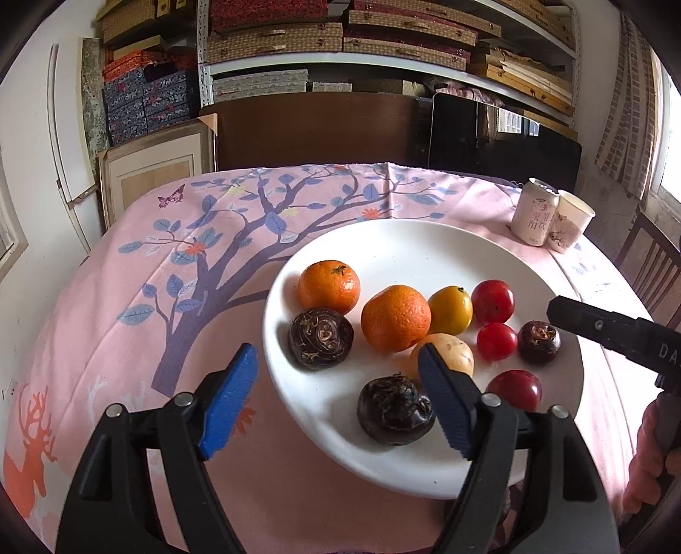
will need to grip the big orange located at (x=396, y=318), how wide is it Maybe 45 millimetres.
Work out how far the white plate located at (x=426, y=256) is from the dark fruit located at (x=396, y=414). 182 millimetres or so.
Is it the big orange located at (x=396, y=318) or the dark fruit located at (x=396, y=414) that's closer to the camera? The dark fruit is in front.
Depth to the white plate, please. Estimated at 261 millimetres.
